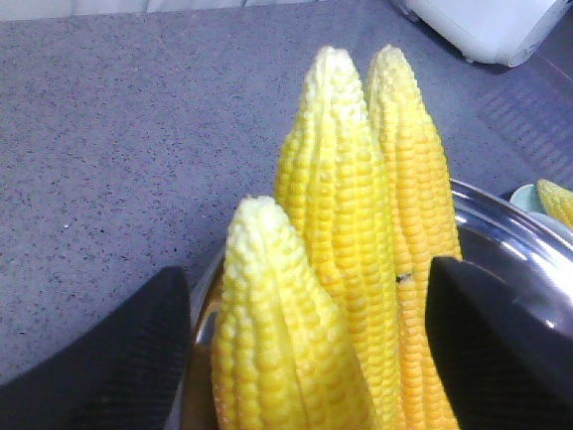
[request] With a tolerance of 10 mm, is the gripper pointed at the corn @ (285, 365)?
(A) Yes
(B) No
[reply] B
